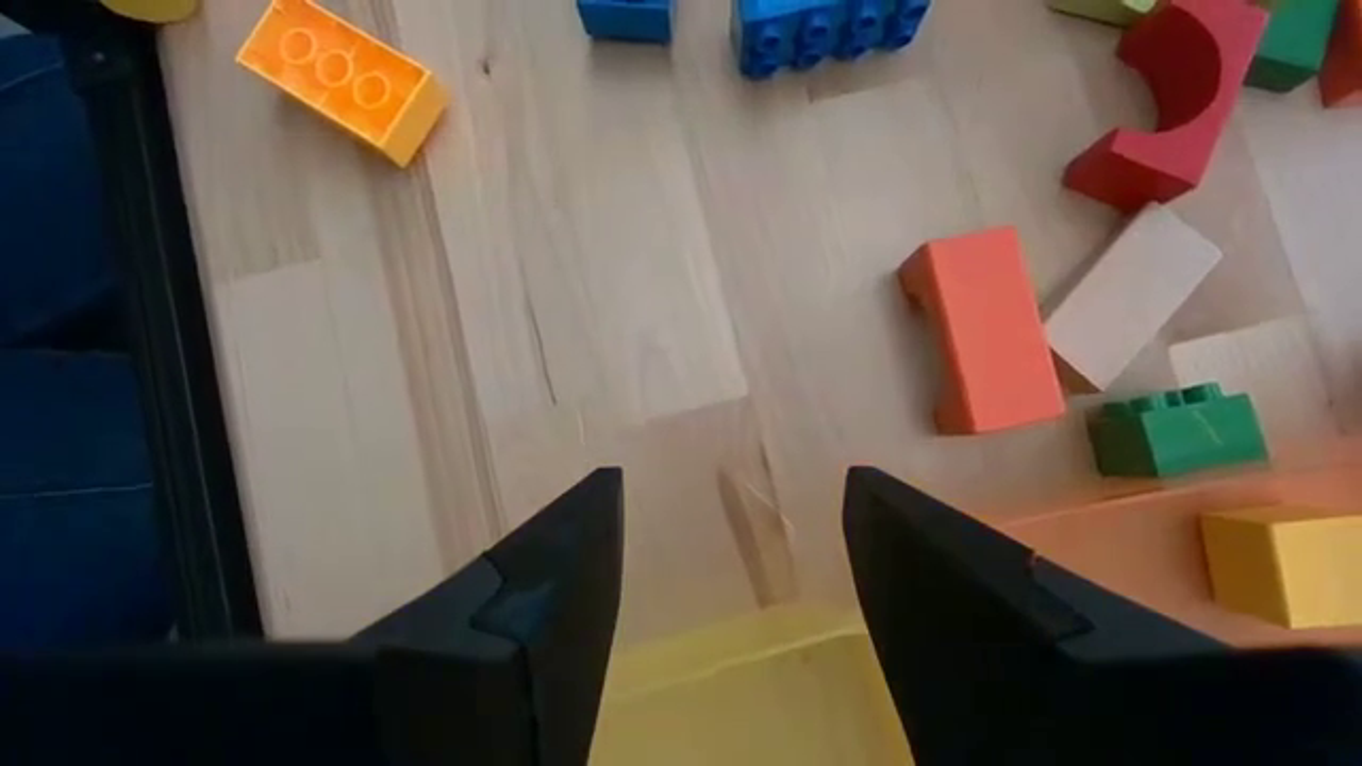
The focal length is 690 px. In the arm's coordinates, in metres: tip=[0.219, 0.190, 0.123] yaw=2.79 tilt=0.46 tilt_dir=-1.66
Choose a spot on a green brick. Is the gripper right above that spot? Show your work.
Green brick: at (1175, 433)
Spot straight below the gripper: (763, 469)
Gap right in the picture ≈ 0.122 m
Gap up in the picture ≈ 0.013 m
Picture right, in the arm's axes = (cos(yaw), sin(yaw)) = (cos(2.79), sin(2.79)) = (-0.939, 0.344)
Picture up, in the arm's axes = (-sin(yaw), cos(yaw)) = (-0.344, -0.939)
Move = gap right × picture right + gap up × picture up = 0.122 × (-0.939, 0.344) + 0.013 × (-0.344, -0.939) = (-0.119, 0.030) m
Goal = tip + move = (0.219, 0.190) + (-0.119, 0.030) = (0.100, 0.220) m
Distance to move = √((-0.119)² + 0.030²) = 0.123 m
Lined up (within 0.02 m)? 0.123 ≥ 0.02, so no
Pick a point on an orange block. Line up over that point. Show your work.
Orange block: at (962, 277)
Spot straight below the gripper: (763, 469)
Gap right in the picture ≈ 0.062 m
Gap up in the picture ≈ 0.060 m
Picture right, in the arm's axes = (cos(yaw), sin(yaw)) = (cos(2.79), sin(2.79)) = (-0.939, 0.344)
Picture up, in the arm's axes = (-sin(yaw), cos(yaw)) = (-0.344, -0.939)
Move = gap right × picture right + gap up × picture up = 0.062 × (-0.939, 0.344) + 0.060 × (-0.344, -0.939) = (-0.079, -0.035) m
Goal = tip + move = (0.219, 0.190) + (-0.079, -0.035) = (0.140, 0.155) m
Distance to move = √((-0.079)² + (-0.035)²) = 0.086 m
Lined up to begin with (within 0.02 m)? 0.086 ≥ 0.02, so no
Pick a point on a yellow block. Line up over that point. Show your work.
Yellow block: at (1284, 550)
Spot straight below the gripper: (763, 469)
Gap right in the picture ≈ 0.150 m
Gap up in the picture ≈ -0.022 m
Picture right, in the arm's axes = (cos(yaw), sin(yaw)) = (cos(2.79), sin(2.79)) = (-0.939, 0.344)
Picture up, in the arm's axes = (-sin(yaw), cos(yaw)) = (-0.344, -0.939)
Move = gap right × picture right + gap up × picture up = 0.150 × (-0.939, 0.344) + (-0.022) × (-0.344, -0.939) = (-0.133, 0.072) m
Goal = tip + move = (0.219, 0.190) + (-0.133, 0.072) = (0.086, 0.262) m
Distance to move = √((-0.133)² + 0.072²) = 0.151 m
Lined up to begin with (within 0.02 m)? 0.151 ≥ 0.02, so no
